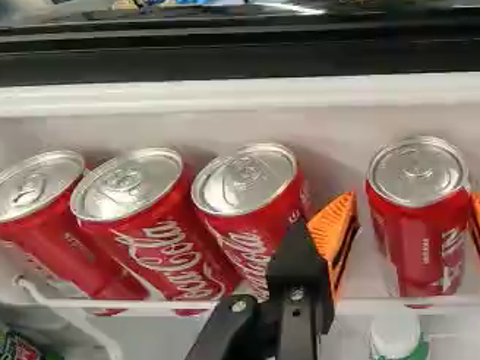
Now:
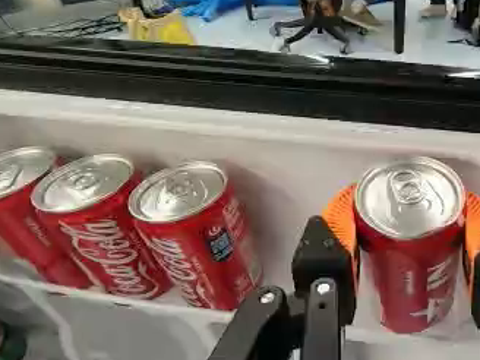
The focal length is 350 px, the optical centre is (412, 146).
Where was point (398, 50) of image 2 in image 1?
hidden
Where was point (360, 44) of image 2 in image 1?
hidden
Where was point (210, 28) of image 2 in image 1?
hidden
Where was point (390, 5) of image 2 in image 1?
out of view
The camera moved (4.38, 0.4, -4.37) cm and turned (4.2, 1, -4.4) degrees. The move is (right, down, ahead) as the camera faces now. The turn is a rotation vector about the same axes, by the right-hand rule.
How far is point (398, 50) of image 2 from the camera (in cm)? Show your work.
Same point in image 1: hidden, so can't triangulate
Depth ~ 232.6 cm
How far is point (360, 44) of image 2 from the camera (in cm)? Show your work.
Same point in image 1: hidden, so can't triangulate
Depth ~ 243.8 cm
